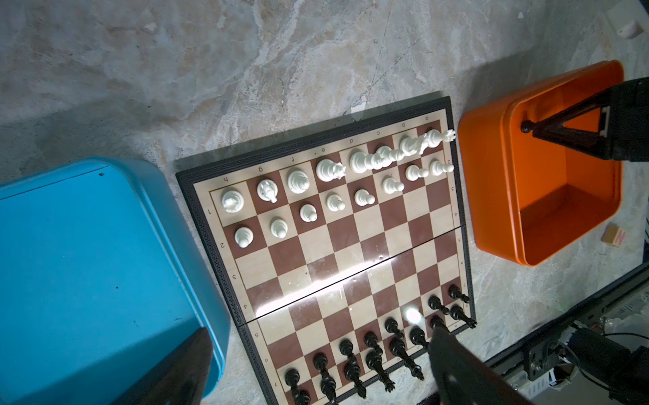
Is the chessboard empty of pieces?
No, there are pieces standing on it.
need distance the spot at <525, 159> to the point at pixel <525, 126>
43 mm
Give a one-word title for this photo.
Chess
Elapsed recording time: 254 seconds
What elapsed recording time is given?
The elapsed recording time is 254 seconds.
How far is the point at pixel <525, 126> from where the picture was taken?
299 mm
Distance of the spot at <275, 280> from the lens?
227 mm
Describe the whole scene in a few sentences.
A chessboard with white pieces along one side and black pieces along the other lies on a grey, marble-like surface. A blue container sits to the left of the board and an orange one to the right. Black mechanical parts show at the edges of the photo.
